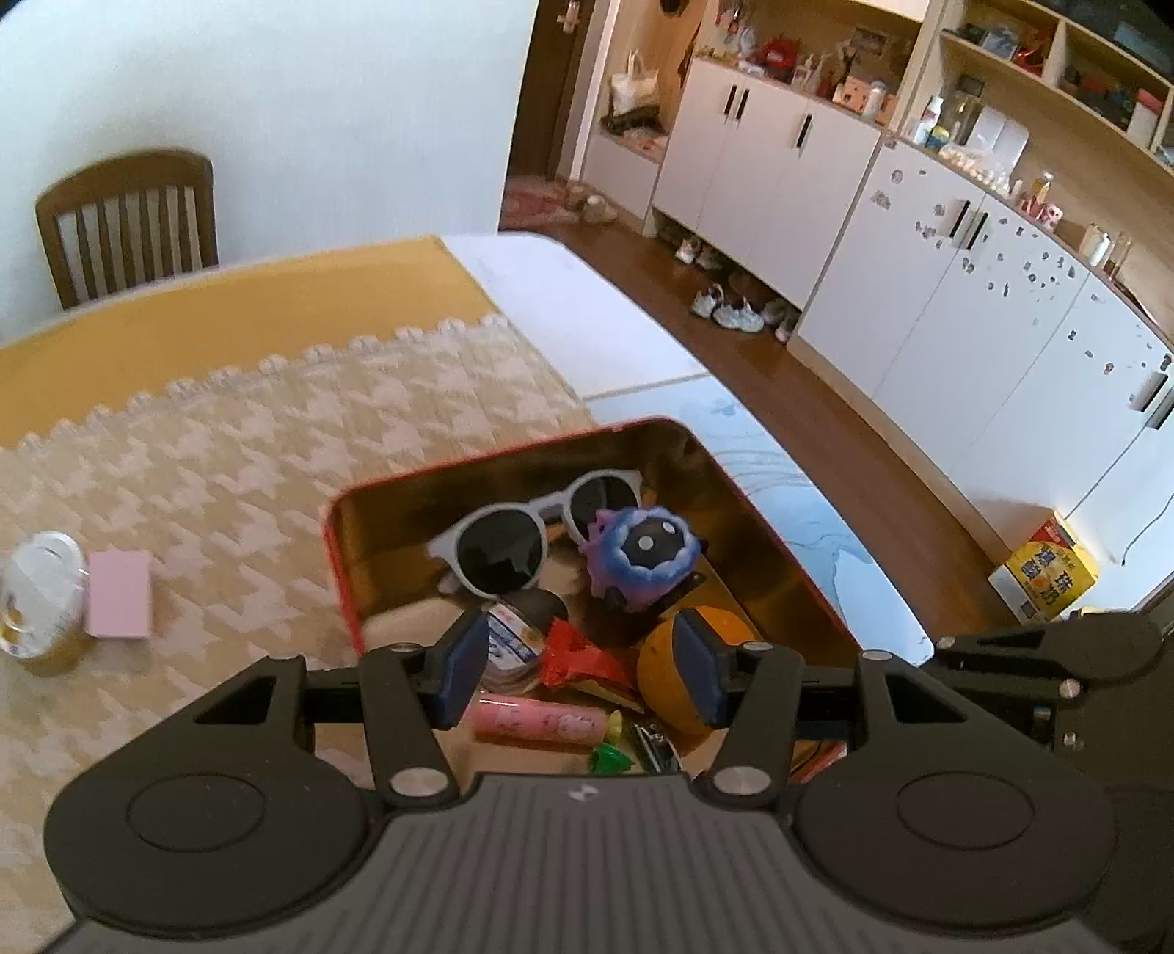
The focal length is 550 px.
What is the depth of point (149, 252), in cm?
74.5
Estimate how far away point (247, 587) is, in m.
0.232
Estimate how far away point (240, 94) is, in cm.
67.9
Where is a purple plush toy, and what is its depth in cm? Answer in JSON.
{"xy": [642, 555], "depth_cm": 22.9}
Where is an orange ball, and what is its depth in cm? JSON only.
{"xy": [658, 677], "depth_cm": 20.5}
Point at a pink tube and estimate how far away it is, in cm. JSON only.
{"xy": [503, 717], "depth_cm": 20.2}
